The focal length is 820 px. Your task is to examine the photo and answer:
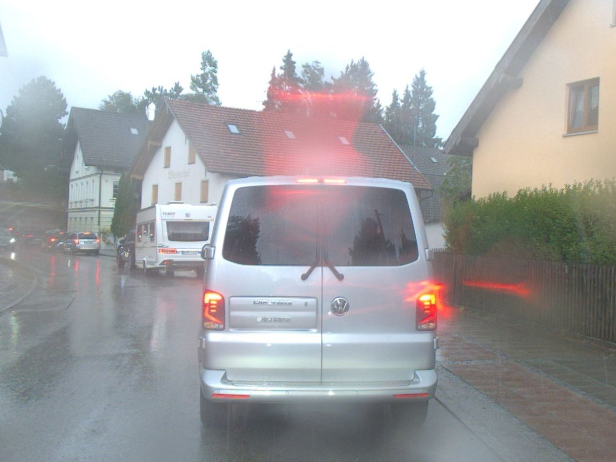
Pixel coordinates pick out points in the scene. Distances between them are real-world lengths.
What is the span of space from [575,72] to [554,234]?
7.60 m

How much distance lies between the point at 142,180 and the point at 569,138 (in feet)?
134

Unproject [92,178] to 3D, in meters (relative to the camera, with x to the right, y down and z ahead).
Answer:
(-18.75, -4.39, 71.25)

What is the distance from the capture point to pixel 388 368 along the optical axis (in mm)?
5961

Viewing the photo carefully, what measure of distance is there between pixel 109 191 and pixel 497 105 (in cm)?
5269

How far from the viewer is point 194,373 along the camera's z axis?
584 centimetres

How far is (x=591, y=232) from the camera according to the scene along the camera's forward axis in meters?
12.0

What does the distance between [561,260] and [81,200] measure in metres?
68.0

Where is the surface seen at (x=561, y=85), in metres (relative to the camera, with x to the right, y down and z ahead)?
(6.21, -3.40, 20.02)

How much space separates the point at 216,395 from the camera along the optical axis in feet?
19.3

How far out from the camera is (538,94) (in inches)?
814

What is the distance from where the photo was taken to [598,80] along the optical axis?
19.1 metres

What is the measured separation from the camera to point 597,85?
19168mm

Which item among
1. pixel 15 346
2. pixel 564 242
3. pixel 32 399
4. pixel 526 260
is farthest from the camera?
pixel 526 260

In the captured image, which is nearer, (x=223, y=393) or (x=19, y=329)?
(x=223, y=393)

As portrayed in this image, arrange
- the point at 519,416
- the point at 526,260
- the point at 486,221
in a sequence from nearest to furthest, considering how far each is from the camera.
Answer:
the point at 519,416 → the point at 526,260 → the point at 486,221

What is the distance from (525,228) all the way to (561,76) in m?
7.25

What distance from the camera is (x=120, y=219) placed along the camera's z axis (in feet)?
202

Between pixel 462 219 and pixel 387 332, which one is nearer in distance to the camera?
pixel 387 332

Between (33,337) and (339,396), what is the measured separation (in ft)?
26.8

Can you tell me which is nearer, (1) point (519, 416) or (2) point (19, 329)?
(1) point (519, 416)

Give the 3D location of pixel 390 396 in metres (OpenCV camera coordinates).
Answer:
(0.59, 1.13, 5.83)

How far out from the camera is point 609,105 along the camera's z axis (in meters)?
18.6
